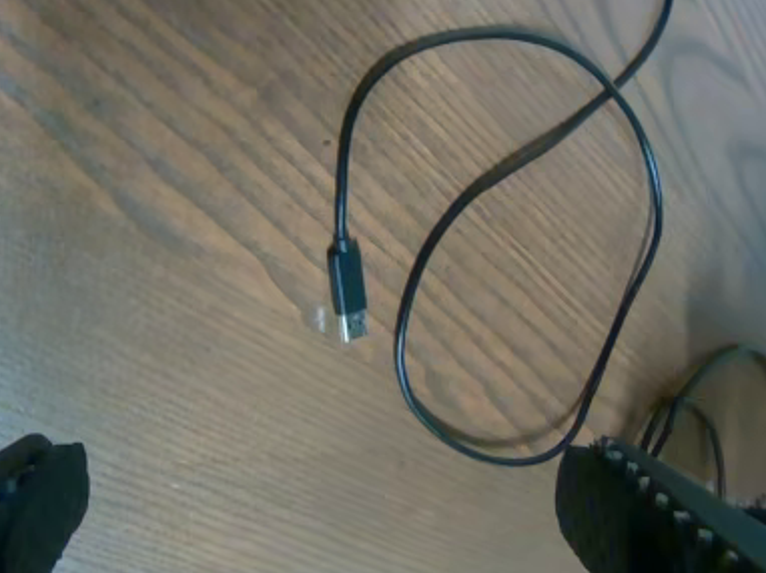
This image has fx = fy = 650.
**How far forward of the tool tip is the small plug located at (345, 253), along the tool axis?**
7.3 in ahead.

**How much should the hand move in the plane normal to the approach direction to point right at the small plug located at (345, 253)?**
It's 0.4 in right and 2.2 in down in the gripper's frame.

